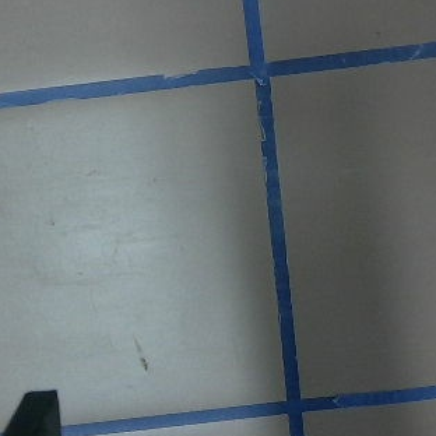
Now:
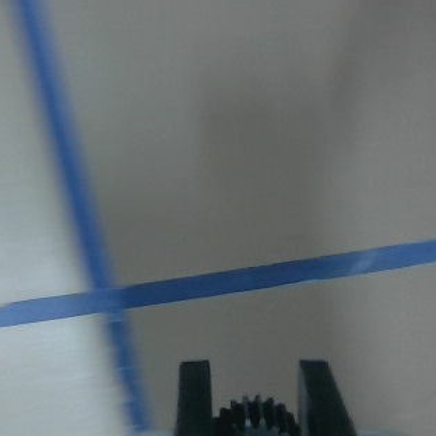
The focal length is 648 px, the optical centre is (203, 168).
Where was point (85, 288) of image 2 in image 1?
[246, 63]
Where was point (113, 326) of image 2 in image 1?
[262, 88]
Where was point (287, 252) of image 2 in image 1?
[371, 43]
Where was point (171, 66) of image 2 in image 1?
out of view
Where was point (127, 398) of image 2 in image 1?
[266, 138]
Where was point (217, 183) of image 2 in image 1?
out of view
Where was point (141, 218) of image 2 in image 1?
[285, 18]
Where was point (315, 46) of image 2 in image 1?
out of view
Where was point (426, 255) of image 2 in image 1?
out of view
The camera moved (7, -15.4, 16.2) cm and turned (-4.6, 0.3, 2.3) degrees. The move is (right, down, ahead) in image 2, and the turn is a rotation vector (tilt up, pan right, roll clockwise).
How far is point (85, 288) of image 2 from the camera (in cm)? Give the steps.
Match in image 1: (246, 63)
Lens distortion: small
With the camera's turn undone = (246, 63) rotated by (4.6, -0.3, -2.3) degrees = (238, 7)
Disparity in y = 7 - 288 = -281 px
Pixels from centre = 7 - 168 = -161 px
Depth = (focal length × move down - pixels from centre × move ahead) / disparity = (648 × (-15.4) - (-161) × 16.2) / (-281) = (-9979.2 - (-2608.2)) / (-281) = -7371 / (-281) = 26.2 cm
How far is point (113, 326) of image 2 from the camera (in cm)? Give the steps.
Match in image 1: (262, 88)
Lens distortion: small
With the camera's turn undone = (262, 88) rotated by (4.6, -0.3, -2.3) degrees = (255, 32)
Disparity in y = 32 - 326 = -294 px
Pixels from centre = 32 - 168 = -136 px
Depth = (focal length × move down - pixels from centre × move ahead) / disparity = (648 × (-15.4) - (-136) × 16.2) / (-294) = (-9979.2 - (-2203.2)) / (-294) = -7776 / (-294) = 26.4 cm
